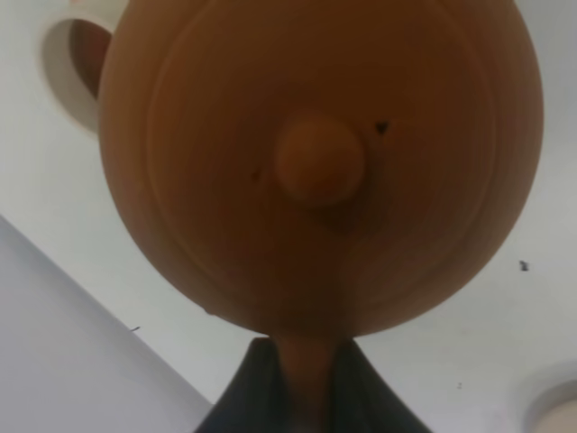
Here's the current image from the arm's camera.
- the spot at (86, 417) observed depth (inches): 16.3
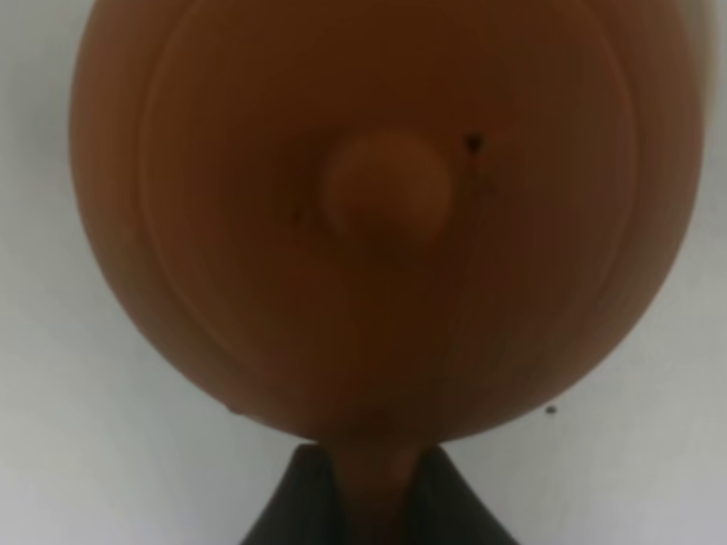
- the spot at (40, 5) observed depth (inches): 6.7
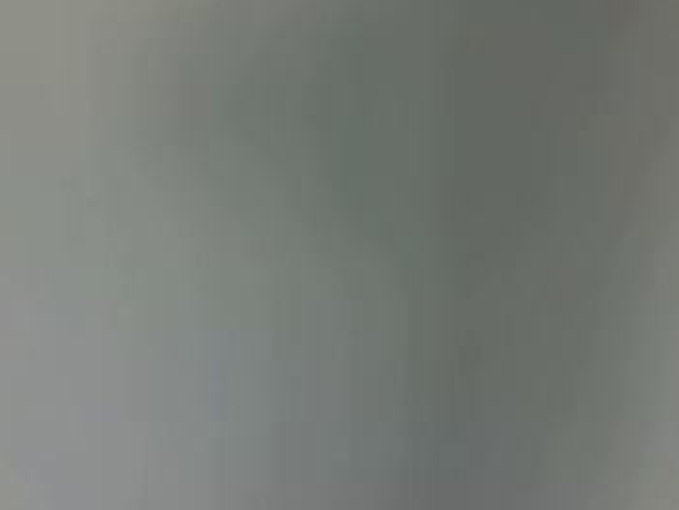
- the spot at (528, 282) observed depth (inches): 11.4
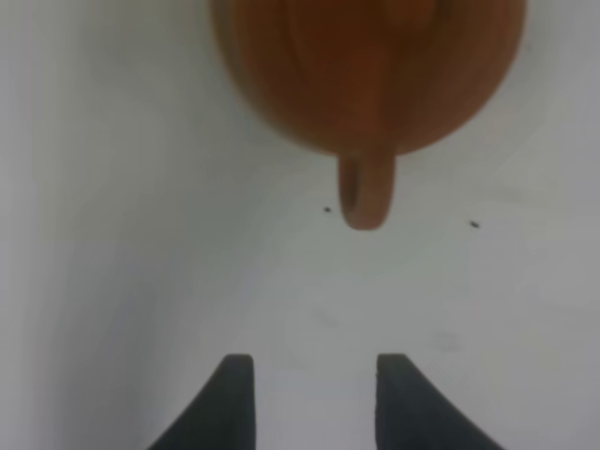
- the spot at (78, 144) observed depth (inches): 8.7
